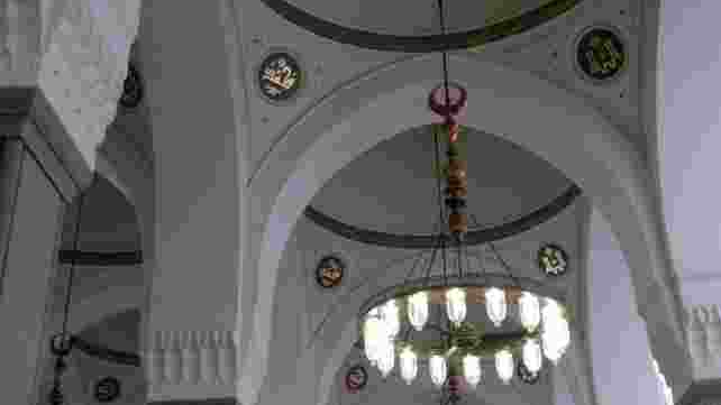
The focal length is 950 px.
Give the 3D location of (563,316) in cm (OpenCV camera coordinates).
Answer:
(149, 84, 696)

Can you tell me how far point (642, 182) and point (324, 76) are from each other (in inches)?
104

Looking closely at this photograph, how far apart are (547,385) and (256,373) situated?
741 cm

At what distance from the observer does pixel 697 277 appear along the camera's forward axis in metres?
6.67

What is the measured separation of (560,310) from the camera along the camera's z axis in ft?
22.8

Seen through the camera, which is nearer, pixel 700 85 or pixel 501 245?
pixel 700 85

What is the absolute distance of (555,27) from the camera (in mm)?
7615

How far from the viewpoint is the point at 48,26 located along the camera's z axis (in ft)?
11.5

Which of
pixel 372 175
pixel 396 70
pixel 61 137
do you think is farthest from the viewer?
pixel 372 175

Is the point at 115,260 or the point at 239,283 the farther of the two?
the point at 115,260

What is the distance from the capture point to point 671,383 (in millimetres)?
6794

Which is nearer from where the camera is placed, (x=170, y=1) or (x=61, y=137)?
(x=61, y=137)

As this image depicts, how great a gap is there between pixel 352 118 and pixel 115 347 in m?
6.90

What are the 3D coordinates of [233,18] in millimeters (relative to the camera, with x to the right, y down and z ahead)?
(-946, -1365, 7091)

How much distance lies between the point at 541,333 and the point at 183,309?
2.74 metres

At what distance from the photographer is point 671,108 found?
22.9 ft

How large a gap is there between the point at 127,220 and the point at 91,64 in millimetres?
6967

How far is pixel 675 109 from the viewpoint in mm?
6953

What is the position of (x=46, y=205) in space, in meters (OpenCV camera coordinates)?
(-1.18, 0.01, 3.57)

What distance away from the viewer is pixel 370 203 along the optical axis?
10.4m

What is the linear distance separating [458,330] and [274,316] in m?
3.13

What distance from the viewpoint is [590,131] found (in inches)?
296

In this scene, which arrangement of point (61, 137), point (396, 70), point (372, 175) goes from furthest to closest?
point (372, 175), point (396, 70), point (61, 137)
